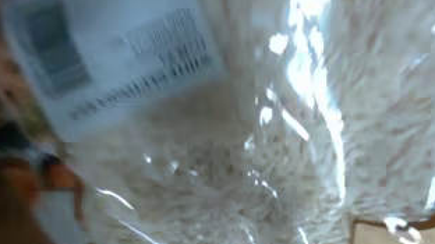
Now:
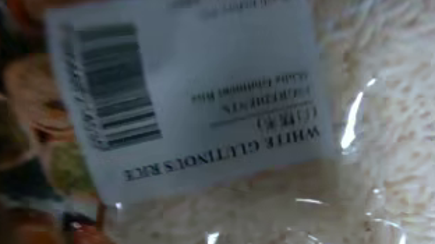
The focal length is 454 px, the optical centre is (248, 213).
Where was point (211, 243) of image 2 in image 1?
[148, 165]
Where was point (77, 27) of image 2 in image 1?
[21, 7]
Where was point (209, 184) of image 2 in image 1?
[136, 114]
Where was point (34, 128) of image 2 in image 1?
[3, 91]
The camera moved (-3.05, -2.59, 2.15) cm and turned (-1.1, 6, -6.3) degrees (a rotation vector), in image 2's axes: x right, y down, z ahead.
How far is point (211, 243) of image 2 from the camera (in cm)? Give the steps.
Match in image 1: (148, 165)
Lens distortion: small
With the camera's turn undone = (148, 165) rotated by (1.1, -6, 6.3) degrees = (103, 141)
Parallax in x = 103 − 211 = -108 px
Pixels from centre = 103 − 248 = -145 px
Depth = (focal length × move right − pixels from centre × move ahead) / parallax = (454 × (-3.05) − (-145) × 2.15) / (-108) = (-1384.7 − (-311.75)) / (-108) = -1072.95 / (-108) = 9.9 cm
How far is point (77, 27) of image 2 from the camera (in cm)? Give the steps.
Match in image 1: (21, 7)
Lens distortion: small
With the camera's turn undone = (21, 7) rotated by (1.1, -6, 6.3) degrees = (-18, -44)
Parallax in x = -18 − 77 = -95 px
Pixels from centre = -18 − 248 = -266 px
Depth = (focal length × move right − pixels from centre × move ahead) / parallax = (454 × (-3.05) − (-266) × 2.15) / (-95) = (-1384.7 − (-571.9)) / (-95) = -812.8 / (-95) = 8.6 cm
